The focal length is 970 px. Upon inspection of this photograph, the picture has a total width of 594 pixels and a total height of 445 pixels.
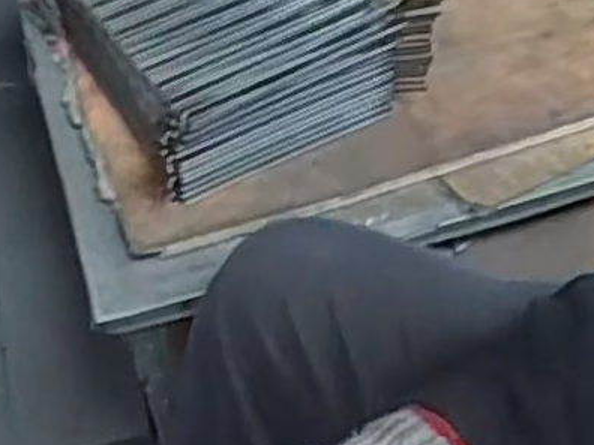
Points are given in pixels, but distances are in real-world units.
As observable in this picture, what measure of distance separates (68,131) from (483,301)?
1.201 ft

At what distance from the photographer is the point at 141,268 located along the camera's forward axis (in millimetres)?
675

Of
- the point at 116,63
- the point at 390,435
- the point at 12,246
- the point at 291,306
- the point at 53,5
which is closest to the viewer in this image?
the point at 390,435

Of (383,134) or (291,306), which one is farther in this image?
(383,134)

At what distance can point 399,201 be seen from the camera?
71.7 cm

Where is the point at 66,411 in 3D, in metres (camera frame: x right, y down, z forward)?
(-0.259, 0.212, 1.089)

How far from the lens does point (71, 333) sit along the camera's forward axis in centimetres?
113.0

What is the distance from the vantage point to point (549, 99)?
76.2 cm

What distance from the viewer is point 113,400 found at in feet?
3.488

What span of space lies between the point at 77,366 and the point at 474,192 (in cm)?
57.2

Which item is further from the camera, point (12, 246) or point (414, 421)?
point (12, 246)

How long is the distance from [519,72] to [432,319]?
0.295 m

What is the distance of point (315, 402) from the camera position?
0.546m

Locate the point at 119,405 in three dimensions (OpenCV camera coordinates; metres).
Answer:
(-0.193, 0.198, 1.055)

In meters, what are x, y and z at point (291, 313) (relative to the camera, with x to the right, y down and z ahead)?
(-0.003, 0.052, 0.555)

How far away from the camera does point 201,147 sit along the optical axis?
683mm

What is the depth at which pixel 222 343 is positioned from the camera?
57.4 cm

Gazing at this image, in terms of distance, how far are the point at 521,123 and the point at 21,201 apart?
0.771 metres

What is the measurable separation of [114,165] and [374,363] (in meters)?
0.280

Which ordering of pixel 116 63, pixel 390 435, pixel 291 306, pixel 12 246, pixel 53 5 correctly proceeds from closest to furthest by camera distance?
pixel 390 435 < pixel 291 306 < pixel 116 63 < pixel 53 5 < pixel 12 246

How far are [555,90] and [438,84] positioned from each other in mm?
90

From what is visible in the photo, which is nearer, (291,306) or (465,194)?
(291,306)

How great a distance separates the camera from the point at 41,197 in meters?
1.272
